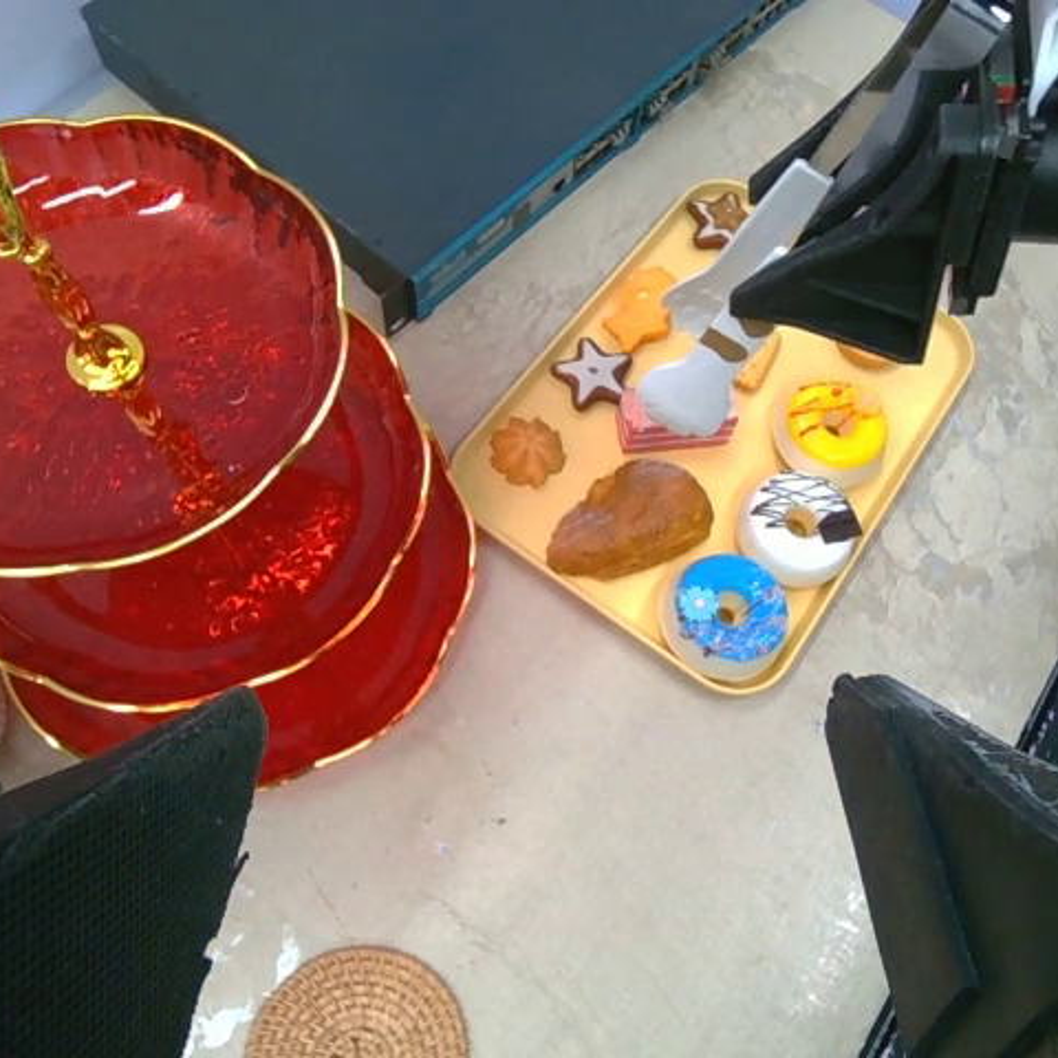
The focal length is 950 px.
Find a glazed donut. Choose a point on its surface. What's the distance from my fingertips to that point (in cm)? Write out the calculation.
Where the fingertips would meet: at (561, 698), depth ≈ 14.8 cm
Glazed donut: at (724, 607), depth ≈ 51.7 cm
Forward = object depth - fingertip depth = 51.7 - 14.8 = 36.9 cm
Right of the fingertips ≈ 6.9 cm
Down from the fingertips ≈ 1.3 cm
Distance = √(forward² + right² + down²) = √(36.9² + 6.9² + 1.3²) = 37.6 cm
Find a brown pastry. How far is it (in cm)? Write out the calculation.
Position in the image: (640, 519)
Edge pixels: (546, 561), (698, 485)
Apparent size = √((698 - 546)² + (561 - 485)²) = 170 px
Real size ≈ 9.5 cm
Distance = focal length · real size / apparent size = 950 · 9.5 / 170 = 53.1 cm
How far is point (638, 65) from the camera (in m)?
0.63
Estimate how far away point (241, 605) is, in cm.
36.4
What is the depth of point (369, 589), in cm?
36.5
